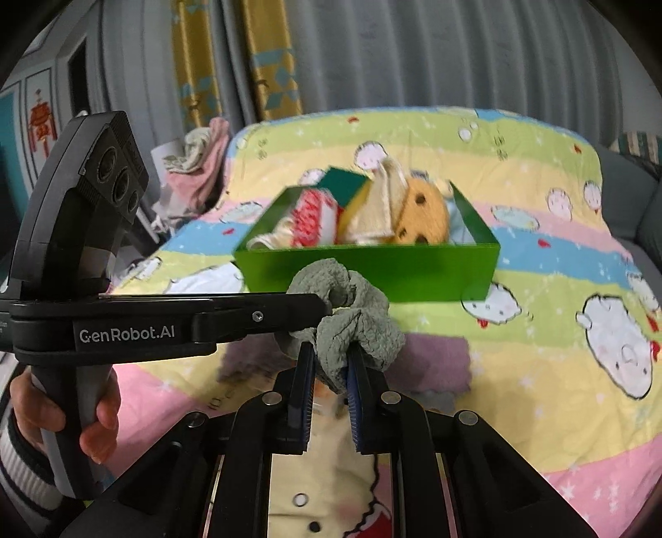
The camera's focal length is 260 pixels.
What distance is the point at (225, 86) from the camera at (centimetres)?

Approximately 76.2 centimetres.

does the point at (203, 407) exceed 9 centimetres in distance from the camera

yep

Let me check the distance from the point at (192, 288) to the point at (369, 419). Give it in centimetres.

My estimate is 34.4 centimetres.

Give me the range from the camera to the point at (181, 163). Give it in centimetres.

Estimated at 61.4 centimetres.

